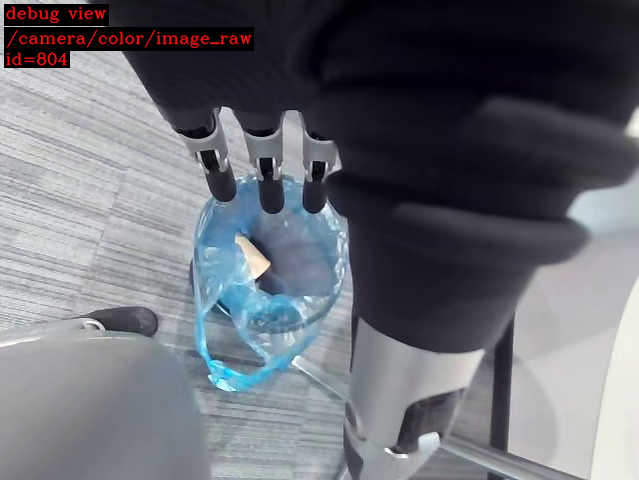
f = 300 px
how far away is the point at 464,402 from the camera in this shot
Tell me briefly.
The point at 464,402 sits about 842mm away.

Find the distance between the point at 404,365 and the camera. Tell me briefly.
Roughly 77mm.

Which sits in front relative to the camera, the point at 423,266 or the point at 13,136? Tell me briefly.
Going with the point at 423,266.

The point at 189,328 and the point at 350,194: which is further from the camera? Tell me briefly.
It would be the point at 189,328.

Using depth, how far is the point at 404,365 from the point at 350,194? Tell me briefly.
That's roughly 45mm.

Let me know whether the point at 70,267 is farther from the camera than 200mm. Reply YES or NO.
YES

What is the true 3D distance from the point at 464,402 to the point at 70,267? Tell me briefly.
Roughly 956mm in a straight line.

